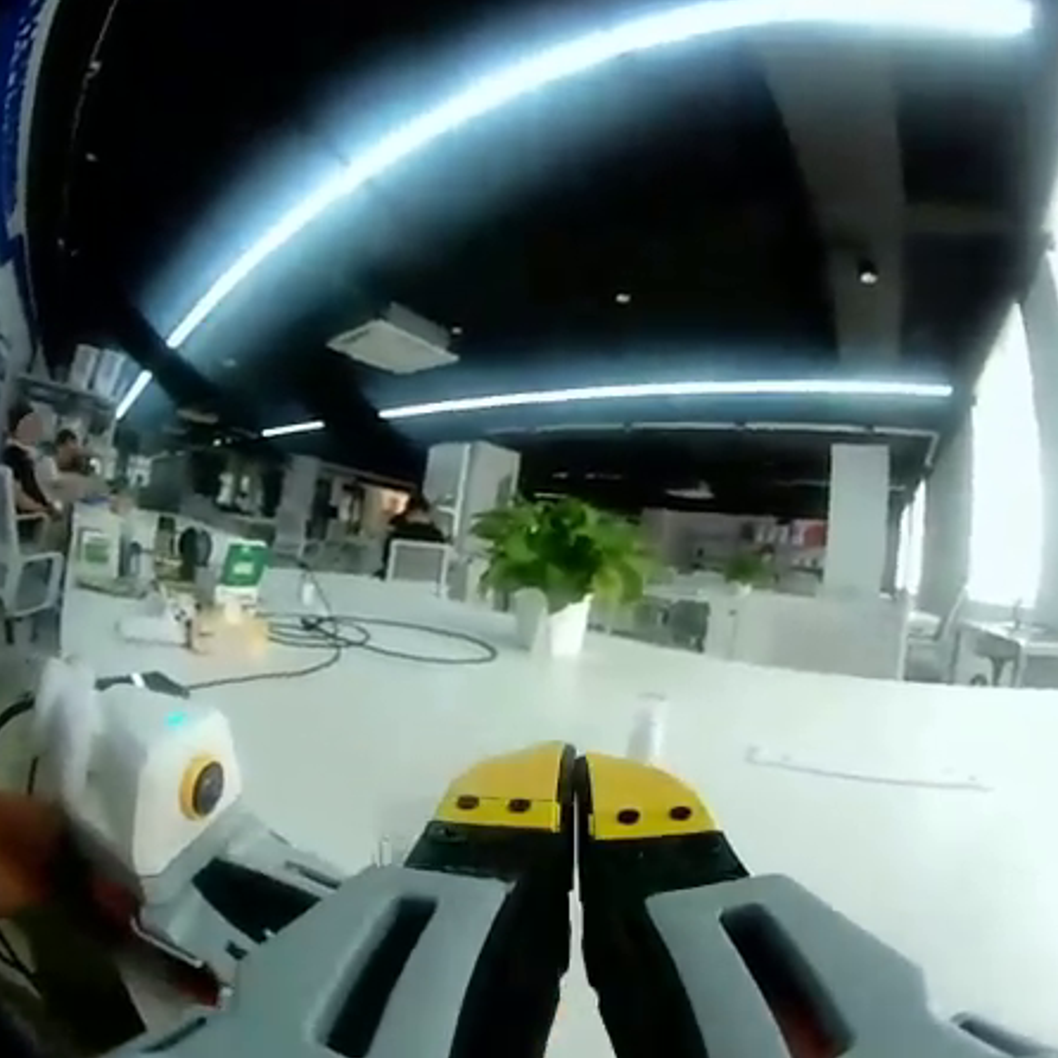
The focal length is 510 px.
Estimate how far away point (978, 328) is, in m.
2.524
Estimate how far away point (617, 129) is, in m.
1.743
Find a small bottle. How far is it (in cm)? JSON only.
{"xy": [644, 727], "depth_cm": 30.4}
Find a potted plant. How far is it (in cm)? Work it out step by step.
Position in the image: (556, 558)
Edges: (510, 597), (624, 520)
Size in the image = sqrt((624 - 510)^2 + (597 - 520)^2) = 138 px
Real size ≈ 26.4 cm
Distance = focal length * real size / size in the image = 510 * 26.4 / 138 = 97.6 cm
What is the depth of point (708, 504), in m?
4.957
